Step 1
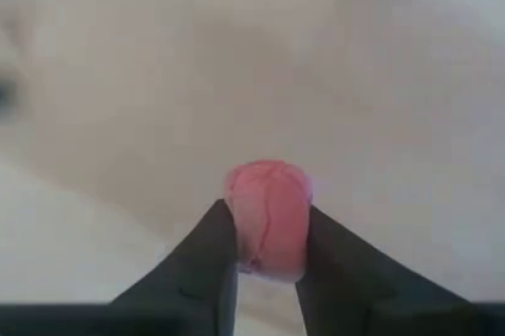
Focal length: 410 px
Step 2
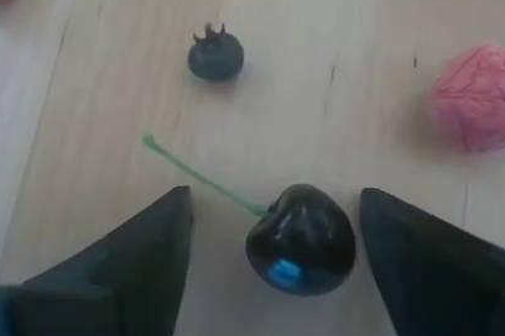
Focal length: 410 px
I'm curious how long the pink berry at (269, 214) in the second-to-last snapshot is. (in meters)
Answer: 0.03 m
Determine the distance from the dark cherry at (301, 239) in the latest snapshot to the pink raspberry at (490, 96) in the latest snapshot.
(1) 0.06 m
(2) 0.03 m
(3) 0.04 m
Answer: (1) 0.06 m
